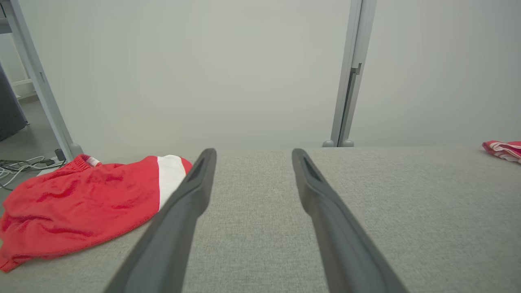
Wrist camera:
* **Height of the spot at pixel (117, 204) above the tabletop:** 1.8 cm
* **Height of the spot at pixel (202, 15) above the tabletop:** 28.0 cm
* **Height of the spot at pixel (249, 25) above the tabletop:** 24.8 cm
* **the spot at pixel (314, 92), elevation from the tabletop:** 4.9 cm
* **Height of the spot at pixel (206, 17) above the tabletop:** 27.5 cm
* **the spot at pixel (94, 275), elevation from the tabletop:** 0.0 cm
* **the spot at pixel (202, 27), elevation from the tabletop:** 24.9 cm
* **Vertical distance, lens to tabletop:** 19.4 cm
